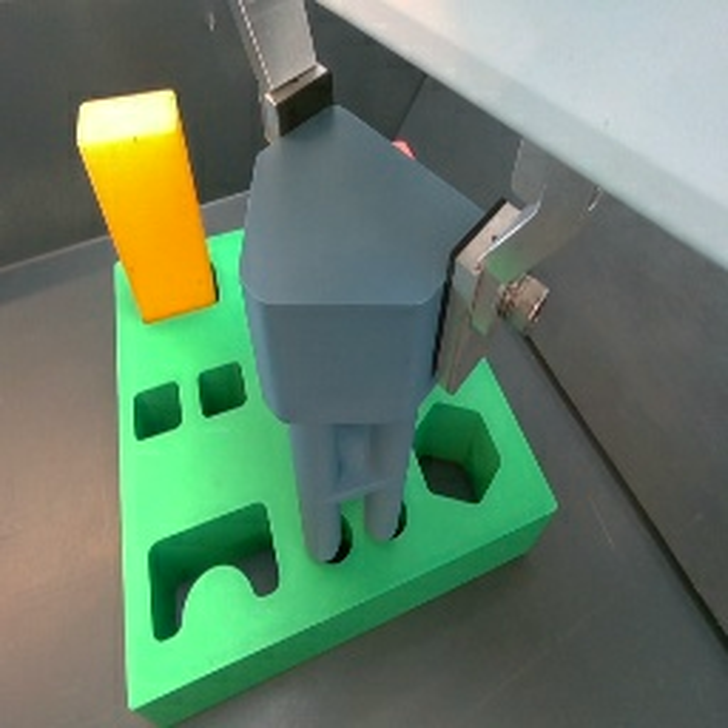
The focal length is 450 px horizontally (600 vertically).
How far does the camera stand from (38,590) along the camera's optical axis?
26.3 centimetres

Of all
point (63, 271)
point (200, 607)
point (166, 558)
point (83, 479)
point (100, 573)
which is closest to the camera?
point (200, 607)

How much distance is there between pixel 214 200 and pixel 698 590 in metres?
0.452

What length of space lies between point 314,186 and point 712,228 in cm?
9.4

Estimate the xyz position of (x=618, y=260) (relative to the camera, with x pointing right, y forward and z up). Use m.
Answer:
(0.195, 0.326, 0.058)

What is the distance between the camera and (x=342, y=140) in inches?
5.47

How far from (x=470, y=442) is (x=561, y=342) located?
114 mm

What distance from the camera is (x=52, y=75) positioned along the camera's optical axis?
13.60 inches

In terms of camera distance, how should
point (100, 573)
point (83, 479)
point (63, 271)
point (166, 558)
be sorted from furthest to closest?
point (63, 271) → point (83, 479) → point (100, 573) → point (166, 558)

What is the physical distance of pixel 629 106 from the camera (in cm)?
6.1

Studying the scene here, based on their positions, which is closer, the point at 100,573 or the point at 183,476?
the point at 183,476

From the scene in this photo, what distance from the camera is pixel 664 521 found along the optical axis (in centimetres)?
28.7

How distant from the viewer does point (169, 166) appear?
24.1 cm

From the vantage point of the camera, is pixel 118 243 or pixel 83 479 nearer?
pixel 118 243

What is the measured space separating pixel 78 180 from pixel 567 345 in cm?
42.2

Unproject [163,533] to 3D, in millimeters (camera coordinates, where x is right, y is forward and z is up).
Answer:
(-101, 232, -67)

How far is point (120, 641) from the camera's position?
0.828ft

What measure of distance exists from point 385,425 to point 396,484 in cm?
3.6

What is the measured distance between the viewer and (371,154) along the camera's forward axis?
0.135 metres

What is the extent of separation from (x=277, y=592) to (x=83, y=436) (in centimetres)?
18.5

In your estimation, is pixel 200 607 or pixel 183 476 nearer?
pixel 200 607

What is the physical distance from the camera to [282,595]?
8.67 inches

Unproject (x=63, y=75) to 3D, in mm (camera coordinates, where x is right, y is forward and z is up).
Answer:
(-231, 348, 172)
